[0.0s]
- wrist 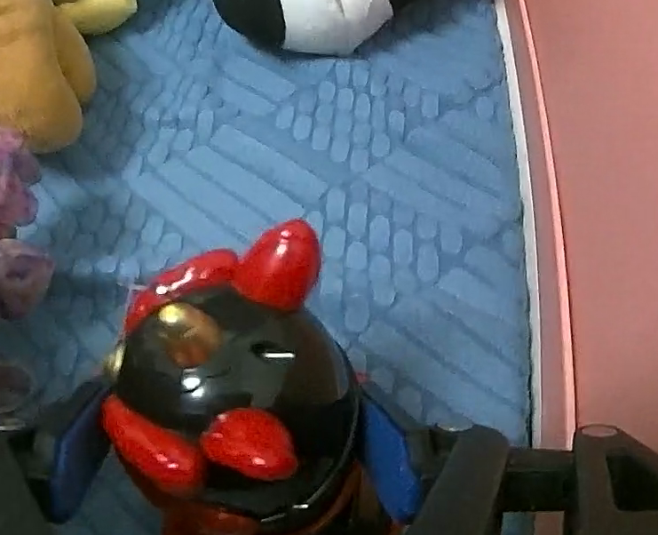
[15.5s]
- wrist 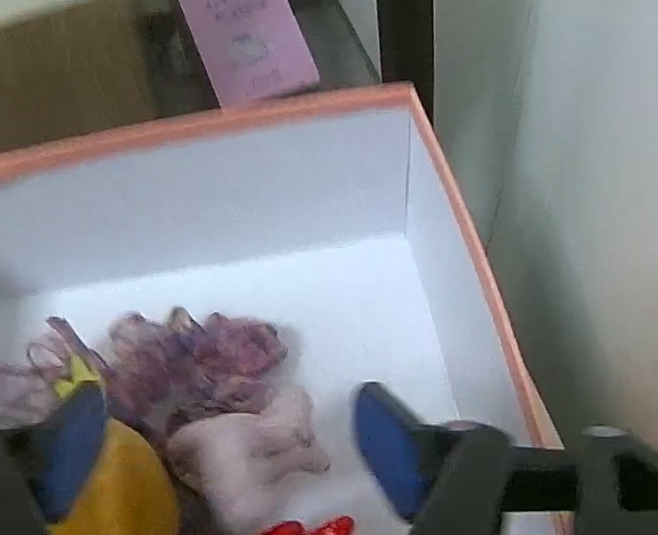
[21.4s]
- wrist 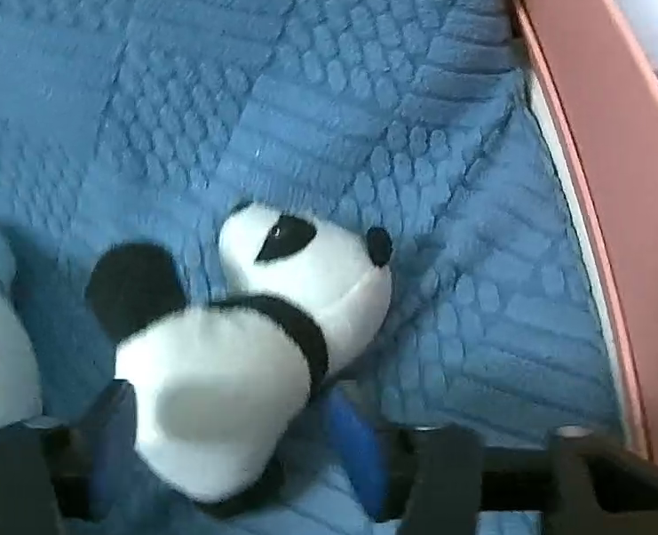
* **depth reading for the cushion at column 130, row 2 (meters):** 0.231
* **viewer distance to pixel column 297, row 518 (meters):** 0.209
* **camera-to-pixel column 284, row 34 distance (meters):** 0.241
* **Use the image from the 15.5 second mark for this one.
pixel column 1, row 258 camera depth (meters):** 0.350
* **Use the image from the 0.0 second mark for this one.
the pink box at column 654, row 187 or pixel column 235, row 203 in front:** pink box at column 654, row 187
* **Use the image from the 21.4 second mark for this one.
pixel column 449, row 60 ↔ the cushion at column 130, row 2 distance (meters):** 0.123
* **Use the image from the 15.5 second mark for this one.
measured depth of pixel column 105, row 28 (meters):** 0.717
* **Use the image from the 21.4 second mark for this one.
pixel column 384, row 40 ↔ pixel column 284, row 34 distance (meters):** 0.038
